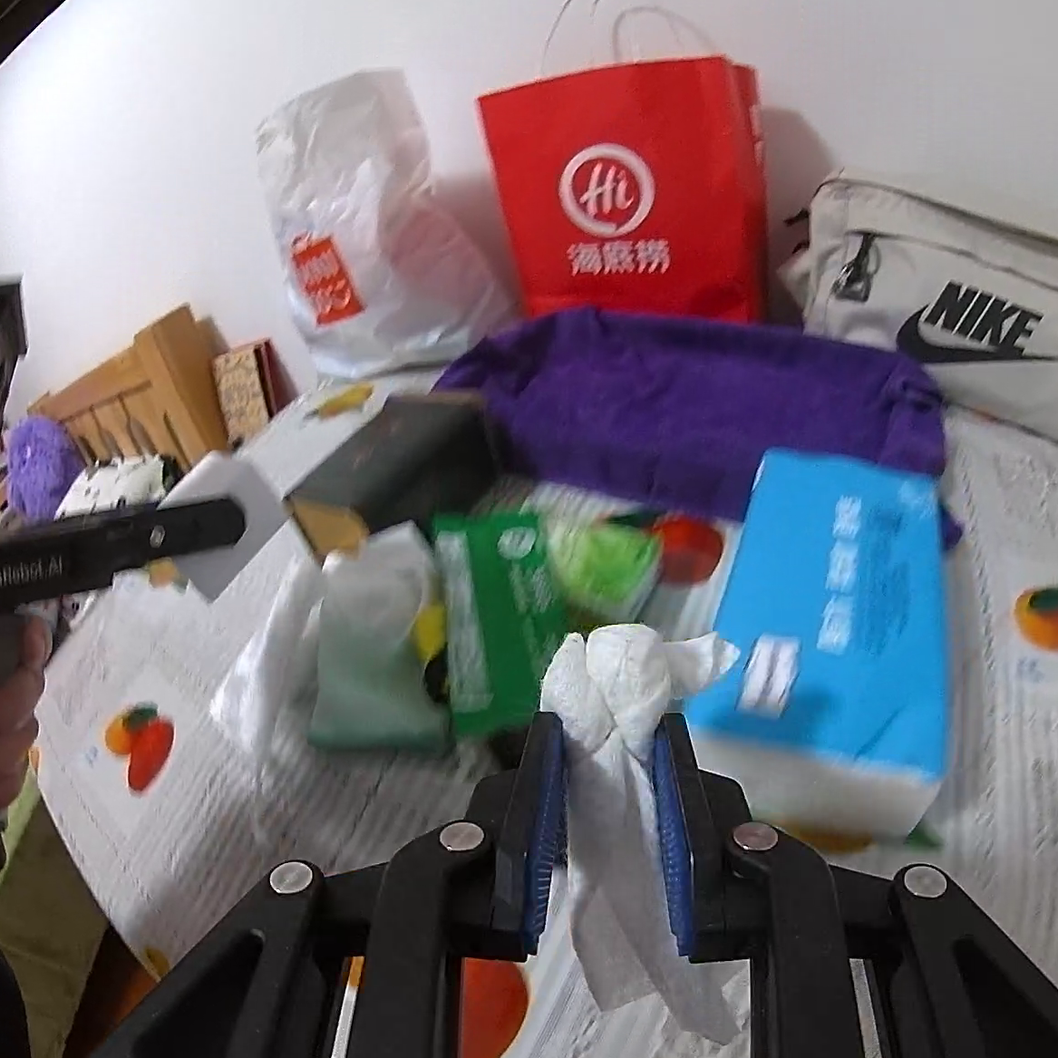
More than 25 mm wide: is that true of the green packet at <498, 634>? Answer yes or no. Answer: yes
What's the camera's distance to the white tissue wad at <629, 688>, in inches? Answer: 5 in
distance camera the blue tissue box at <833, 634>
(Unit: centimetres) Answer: 18 cm
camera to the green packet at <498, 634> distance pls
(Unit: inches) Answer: 9 in
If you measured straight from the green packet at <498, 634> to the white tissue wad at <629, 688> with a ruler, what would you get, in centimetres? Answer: 12 cm
